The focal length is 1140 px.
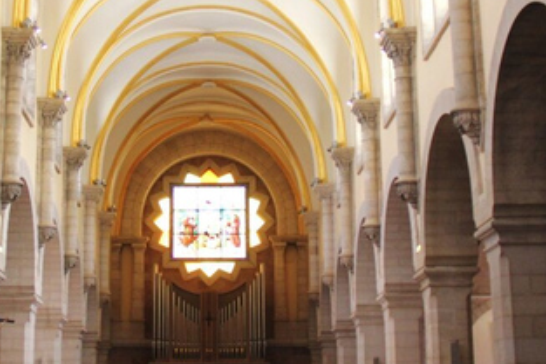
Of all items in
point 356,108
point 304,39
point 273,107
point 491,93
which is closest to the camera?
point 491,93

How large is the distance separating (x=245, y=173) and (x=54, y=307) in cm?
1480

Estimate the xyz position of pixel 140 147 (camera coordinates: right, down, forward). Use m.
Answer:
(-4.39, -1.15, 37.53)

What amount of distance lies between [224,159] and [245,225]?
2425 millimetres

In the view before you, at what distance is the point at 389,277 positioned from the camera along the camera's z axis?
20.0 meters

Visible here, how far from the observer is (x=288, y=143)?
1407 inches

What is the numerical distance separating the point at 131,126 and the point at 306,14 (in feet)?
32.1

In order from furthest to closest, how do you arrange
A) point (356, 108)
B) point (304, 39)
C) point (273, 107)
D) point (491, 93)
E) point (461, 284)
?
1. point (273, 107)
2. point (304, 39)
3. point (356, 108)
4. point (461, 284)
5. point (491, 93)

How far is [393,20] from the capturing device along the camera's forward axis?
18.6m

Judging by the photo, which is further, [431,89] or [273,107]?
[273,107]

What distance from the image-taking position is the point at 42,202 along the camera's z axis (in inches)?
888

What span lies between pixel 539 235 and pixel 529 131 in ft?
4.14

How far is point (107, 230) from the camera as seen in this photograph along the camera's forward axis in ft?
118

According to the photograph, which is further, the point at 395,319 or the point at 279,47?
the point at 279,47

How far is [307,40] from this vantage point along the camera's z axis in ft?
89.6

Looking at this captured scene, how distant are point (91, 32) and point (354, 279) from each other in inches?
335

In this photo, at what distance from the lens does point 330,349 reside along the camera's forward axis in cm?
3353

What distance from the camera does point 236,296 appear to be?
121 feet

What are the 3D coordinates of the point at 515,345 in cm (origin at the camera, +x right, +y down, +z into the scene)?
(269, 182, 1291)

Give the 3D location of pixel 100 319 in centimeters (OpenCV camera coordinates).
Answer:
(-542, 432, 3561)

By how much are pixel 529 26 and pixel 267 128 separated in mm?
23969

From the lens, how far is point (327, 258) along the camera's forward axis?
30812mm

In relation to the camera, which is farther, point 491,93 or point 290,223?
point 290,223
